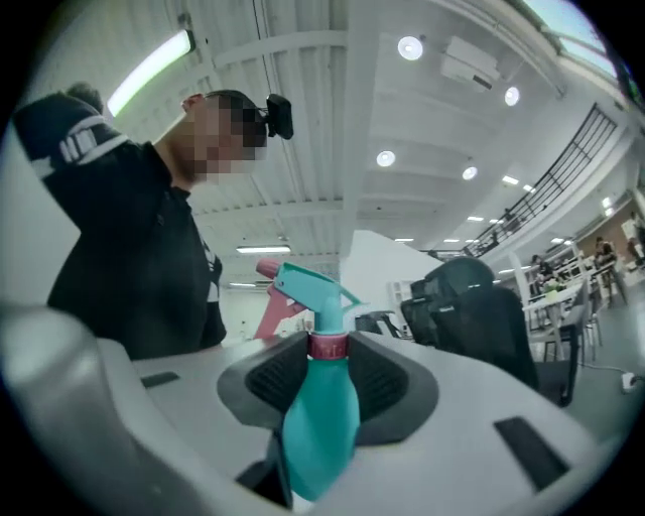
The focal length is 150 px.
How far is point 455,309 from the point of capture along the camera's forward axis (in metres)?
0.469

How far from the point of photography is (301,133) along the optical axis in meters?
1.282

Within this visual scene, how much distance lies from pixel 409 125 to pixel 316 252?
429.2 cm

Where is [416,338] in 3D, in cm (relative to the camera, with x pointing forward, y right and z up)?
(103.3, 71.4, -65.4)

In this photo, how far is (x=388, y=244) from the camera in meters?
4.146

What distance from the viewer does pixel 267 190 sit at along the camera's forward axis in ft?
6.497

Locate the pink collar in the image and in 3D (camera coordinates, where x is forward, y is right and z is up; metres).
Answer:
(328,347), at (0.107, 0.000, -0.070)

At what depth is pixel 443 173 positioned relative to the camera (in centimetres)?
418.8

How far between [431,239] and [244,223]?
283.49 inches

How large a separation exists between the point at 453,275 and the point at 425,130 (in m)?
4.941

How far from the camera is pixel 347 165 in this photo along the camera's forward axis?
1454 mm

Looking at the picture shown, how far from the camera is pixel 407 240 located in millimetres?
6450

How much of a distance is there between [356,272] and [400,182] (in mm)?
3647

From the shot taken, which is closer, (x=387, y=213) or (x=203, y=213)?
(x=203, y=213)

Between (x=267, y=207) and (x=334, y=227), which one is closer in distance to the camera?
(x=267, y=207)

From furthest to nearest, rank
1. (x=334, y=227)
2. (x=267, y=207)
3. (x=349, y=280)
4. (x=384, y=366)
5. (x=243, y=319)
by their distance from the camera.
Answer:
(x=243, y=319), (x=349, y=280), (x=334, y=227), (x=267, y=207), (x=384, y=366)

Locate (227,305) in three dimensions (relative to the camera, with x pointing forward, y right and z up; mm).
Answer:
(5628, -4270, -2098)

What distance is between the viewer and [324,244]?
3459 mm
